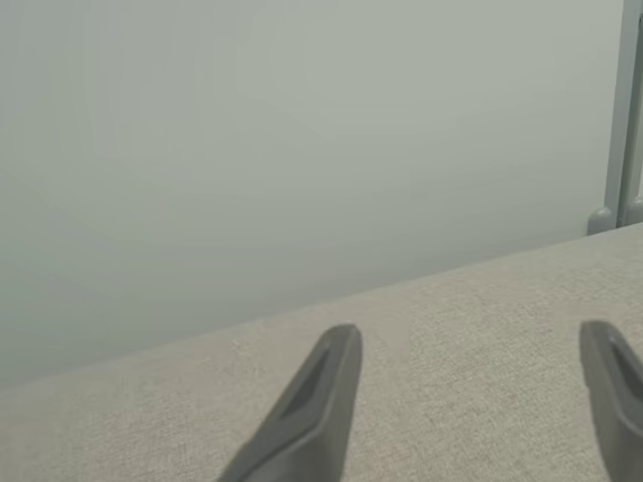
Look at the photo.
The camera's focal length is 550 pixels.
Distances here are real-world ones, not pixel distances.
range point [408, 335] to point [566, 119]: 500 millimetres
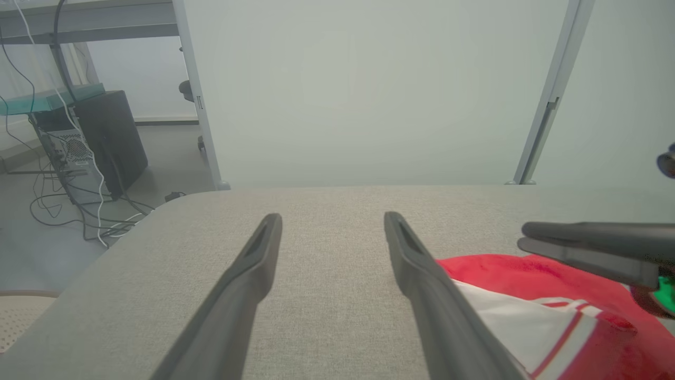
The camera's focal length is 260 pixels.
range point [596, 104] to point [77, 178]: 1985 millimetres
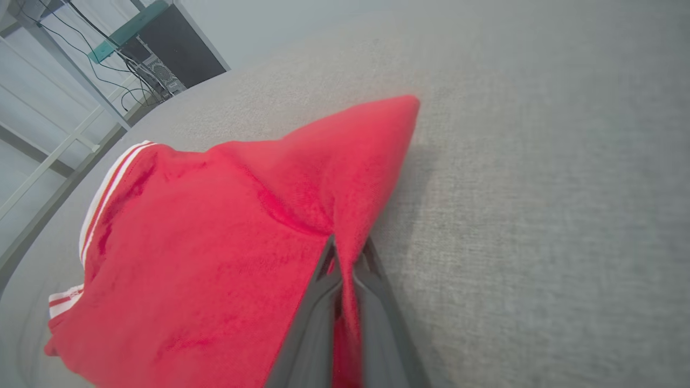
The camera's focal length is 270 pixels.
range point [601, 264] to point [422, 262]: 55 millimetres
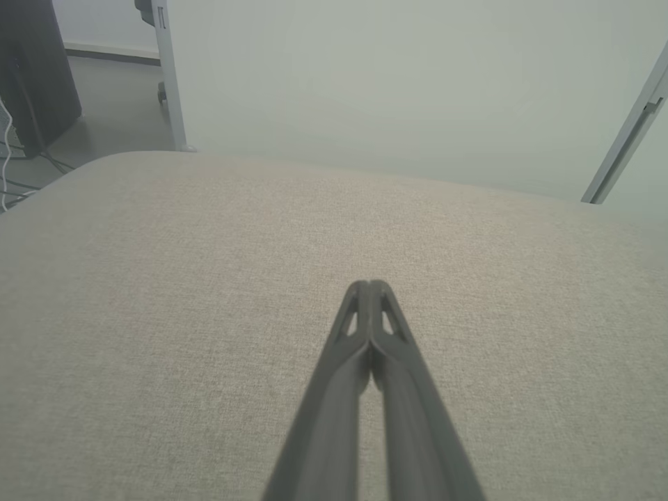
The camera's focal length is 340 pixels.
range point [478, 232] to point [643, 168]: 726 millimetres
